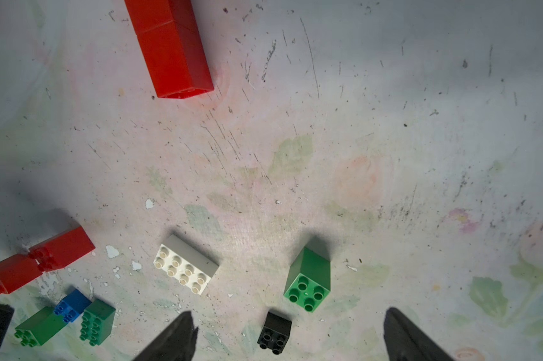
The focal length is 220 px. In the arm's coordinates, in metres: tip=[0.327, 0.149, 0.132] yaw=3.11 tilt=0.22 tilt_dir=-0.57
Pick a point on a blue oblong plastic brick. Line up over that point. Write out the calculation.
Blue oblong plastic brick: at (69, 307)
Spot straight below the gripper: (310, 207)
Offset right in the picture ≈ -0.334 m
Offset up in the picture ≈ -0.167 m
Picture right, in the arm's axes = (cos(yaw), sin(yaw)) = (cos(3.11), sin(3.11)) = (-1.000, 0.032)
Picture up, in the arm's axes = (-sin(yaw), cos(yaw)) = (-0.032, -1.000)
Move = offset right · picture right + offset up · picture up = -0.334 · (-1.000, 0.032) + (-0.167) · (-0.032, -1.000) = (0.339, 0.156) m
Target = tip + move = (0.327, 0.149) + (0.339, 0.156) = (0.666, 0.305) m
Length of the move = √(0.339² + 0.156²) = 0.373 m
Lined up before the move (within 0.02 m)? 0.373 ≥ 0.02, so no
